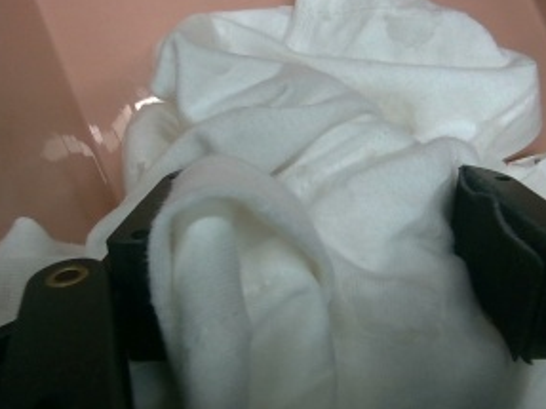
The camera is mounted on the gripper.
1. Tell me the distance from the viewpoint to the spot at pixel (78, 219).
134mm
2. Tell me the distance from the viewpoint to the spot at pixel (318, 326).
75mm
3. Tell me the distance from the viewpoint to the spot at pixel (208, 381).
68mm
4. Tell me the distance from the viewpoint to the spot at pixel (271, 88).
106mm
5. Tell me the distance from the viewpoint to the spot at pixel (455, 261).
89mm
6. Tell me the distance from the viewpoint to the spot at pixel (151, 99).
146mm
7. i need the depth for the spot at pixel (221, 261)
76mm
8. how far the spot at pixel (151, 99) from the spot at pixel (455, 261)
112mm
